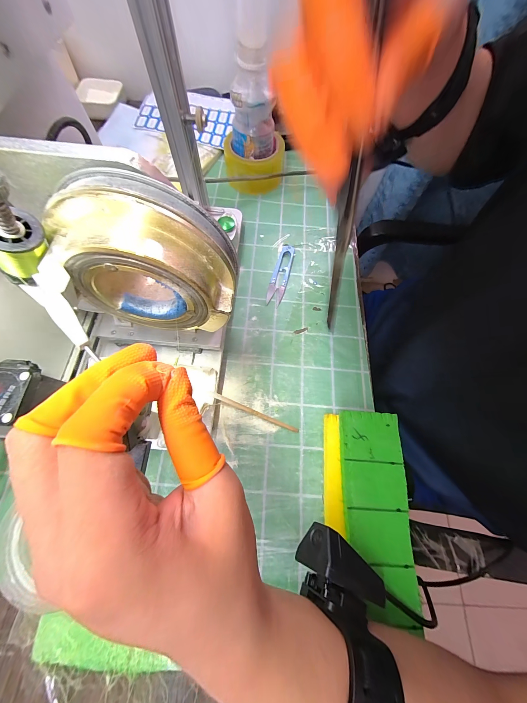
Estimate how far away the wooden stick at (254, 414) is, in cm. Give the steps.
Edge pixels: (212, 395), (297, 432)
Actual span ≈ 10.8 cm
Span in the image = sqrt((297 - 212)^2 + (432 - 395)^2) = 93 px
Focal length ≈ 240 px
Distance = focal length * actual span / span in the image = 240 * 10.8 / 93 = 27.9 cm
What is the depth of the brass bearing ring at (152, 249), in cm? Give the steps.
Edge pixels: (51, 244), (233, 245)
Actual span ≈ 12.3 cm
Span in the image = sqrt((233 - 51)^2 + (245 - 244)^2) = 182 px
Distance = focal length * actual span / span in the image = 240 * 12.3 / 182 = 16.2 cm
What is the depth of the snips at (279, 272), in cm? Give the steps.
Edge pixels: (286, 244), (268, 304)
Actual span ≈ 9.2 cm
Span in the image = sqrt((286 - 268)^2 + (304 - 244)^2) = 63 px
Distance = focal length * actual span / span in the image = 240 * 9.2 / 63 = 35.0 cm
